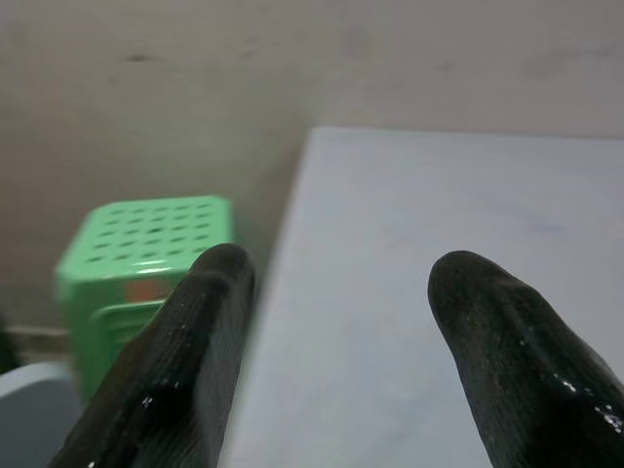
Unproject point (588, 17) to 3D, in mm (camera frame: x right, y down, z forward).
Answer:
(552, -437, 803)

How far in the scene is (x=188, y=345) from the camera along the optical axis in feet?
0.199

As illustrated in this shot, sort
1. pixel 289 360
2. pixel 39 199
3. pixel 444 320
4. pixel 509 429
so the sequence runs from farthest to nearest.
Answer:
1. pixel 39 199
2. pixel 289 360
3. pixel 444 320
4. pixel 509 429

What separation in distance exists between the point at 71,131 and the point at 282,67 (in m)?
0.474

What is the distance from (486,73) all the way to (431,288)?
0.858 metres

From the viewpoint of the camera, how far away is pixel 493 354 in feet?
0.235

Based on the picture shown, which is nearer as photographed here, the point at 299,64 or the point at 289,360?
the point at 289,360

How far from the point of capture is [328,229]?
0.411m

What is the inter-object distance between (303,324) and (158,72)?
2.314 ft

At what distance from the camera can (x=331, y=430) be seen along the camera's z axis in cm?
21.0

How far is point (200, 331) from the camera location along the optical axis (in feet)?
0.208

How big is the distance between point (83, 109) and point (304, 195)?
617 mm

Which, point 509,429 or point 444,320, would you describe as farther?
point 444,320

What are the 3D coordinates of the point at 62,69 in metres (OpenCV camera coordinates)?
(-0.509, -0.327, 0.792)

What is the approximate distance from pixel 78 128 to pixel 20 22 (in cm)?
20.7

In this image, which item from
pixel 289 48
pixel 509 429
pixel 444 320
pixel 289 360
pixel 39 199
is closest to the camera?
pixel 509 429

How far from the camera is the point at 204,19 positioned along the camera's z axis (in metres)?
0.757

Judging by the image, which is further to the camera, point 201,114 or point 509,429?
point 201,114

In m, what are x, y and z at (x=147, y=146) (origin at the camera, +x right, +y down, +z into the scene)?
(-0.363, -0.185, 0.853)

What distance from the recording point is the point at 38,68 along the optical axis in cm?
79.3

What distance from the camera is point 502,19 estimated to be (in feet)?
2.603

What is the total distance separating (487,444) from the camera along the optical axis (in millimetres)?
76

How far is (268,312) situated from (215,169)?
2.098ft
